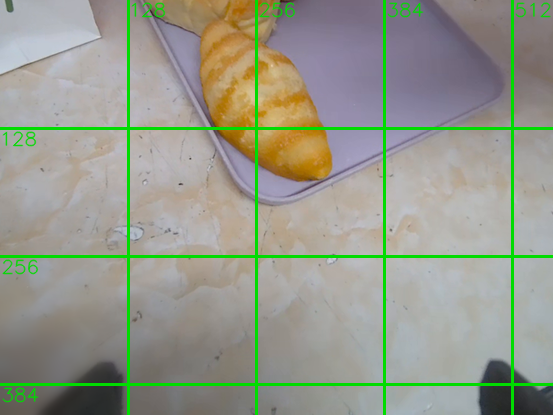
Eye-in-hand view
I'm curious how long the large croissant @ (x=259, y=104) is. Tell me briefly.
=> The longest side of the large croissant @ (x=259, y=104) is approximately 12.7cm.
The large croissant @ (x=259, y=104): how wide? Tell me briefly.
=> The large croissant @ (x=259, y=104) has a width of 6.6cm.
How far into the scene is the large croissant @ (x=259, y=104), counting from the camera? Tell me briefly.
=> In camera coordinates, the large croissant @ (x=259, y=104) has a depth of 23.7cm.
